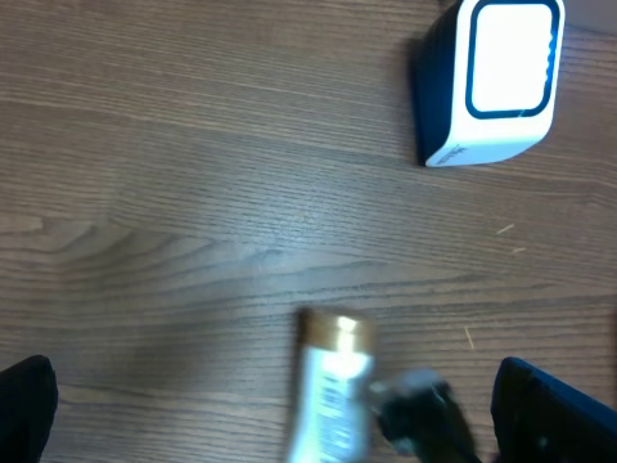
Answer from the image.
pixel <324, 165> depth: 36.3 cm
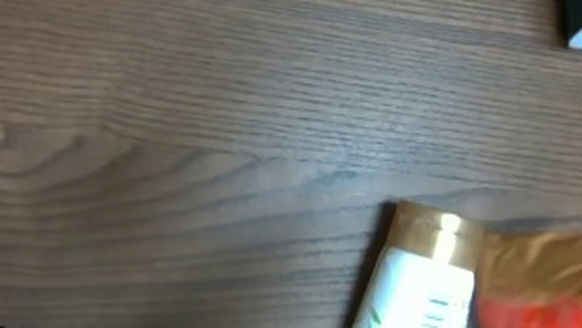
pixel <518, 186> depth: 35.3 cm
